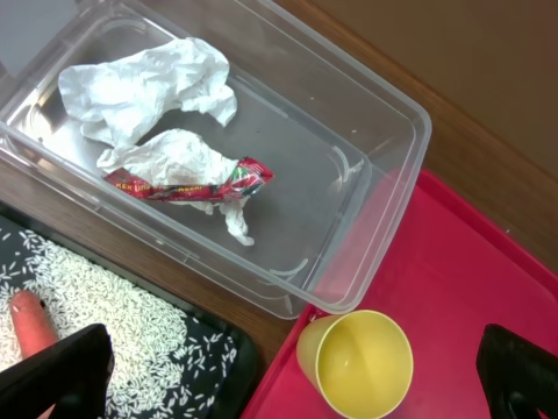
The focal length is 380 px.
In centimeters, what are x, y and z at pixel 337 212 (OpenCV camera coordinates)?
(6.0, 0.3, 37.8)

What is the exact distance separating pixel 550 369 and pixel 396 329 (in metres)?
0.23

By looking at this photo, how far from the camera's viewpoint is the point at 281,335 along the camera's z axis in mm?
340

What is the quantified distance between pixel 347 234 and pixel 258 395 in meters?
0.16

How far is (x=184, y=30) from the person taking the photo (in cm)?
36.9

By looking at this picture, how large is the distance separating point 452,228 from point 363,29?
25.0cm

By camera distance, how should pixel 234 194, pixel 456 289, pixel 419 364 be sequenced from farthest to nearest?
pixel 456 289
pixel 419 364
pixel 234 194

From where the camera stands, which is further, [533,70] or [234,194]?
[533,70]

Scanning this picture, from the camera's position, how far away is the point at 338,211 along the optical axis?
37.9 centimetres

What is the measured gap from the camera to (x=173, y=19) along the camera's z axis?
14.30 inches

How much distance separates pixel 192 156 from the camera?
0.982 ft

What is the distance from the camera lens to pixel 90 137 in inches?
12.89

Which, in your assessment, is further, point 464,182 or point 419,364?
point 464,182

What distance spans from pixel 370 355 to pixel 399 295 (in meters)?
0.09

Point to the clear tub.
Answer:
(385, 210)

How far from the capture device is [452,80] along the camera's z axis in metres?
0.43

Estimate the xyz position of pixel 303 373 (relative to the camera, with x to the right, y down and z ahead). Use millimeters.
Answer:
(22, 140, 322)

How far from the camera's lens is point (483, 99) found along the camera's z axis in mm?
428
